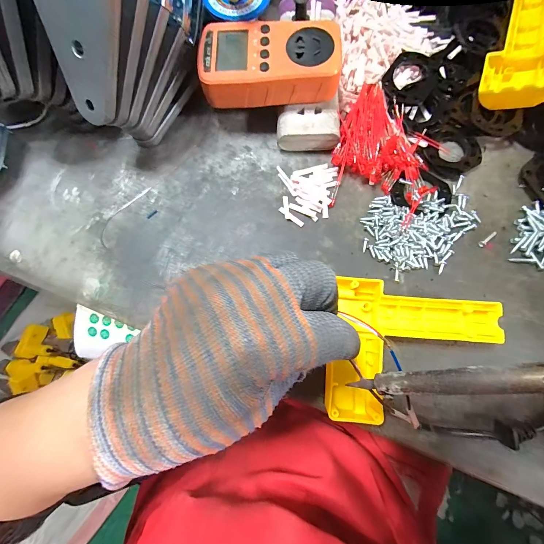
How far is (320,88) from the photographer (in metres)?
0.245

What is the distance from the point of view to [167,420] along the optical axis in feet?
0.340

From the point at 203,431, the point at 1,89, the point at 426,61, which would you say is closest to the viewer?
the point at 203,431

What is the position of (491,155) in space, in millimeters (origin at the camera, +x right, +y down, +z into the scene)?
(232, -123, 286)

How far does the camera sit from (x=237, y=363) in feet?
0.320

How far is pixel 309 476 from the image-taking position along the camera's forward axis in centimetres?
27.4

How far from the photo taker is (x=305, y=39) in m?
0.240

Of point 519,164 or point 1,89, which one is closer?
point 1,89

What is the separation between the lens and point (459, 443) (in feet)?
0.758

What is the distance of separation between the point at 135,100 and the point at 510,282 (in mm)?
385

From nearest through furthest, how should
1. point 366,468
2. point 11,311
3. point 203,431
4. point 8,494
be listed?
point 203,431 < point 8,494 < point 366,468 < point 11,311

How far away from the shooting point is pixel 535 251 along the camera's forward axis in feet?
0.852

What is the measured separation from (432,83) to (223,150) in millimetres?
226

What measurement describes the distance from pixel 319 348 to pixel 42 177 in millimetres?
343

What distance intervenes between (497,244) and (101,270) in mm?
391

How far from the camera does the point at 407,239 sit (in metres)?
0.258

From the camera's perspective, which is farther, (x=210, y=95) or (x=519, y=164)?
(x=519, y=164)

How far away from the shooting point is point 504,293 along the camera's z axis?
10.12 inches

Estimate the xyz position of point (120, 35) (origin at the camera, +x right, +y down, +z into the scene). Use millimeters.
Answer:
(-108, -169, 193)

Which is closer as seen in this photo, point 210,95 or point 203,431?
point 203,431

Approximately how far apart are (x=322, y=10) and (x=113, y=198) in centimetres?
29.8

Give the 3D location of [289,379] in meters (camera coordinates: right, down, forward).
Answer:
(0.009, 0.055, 0.138)

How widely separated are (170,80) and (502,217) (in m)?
0.351
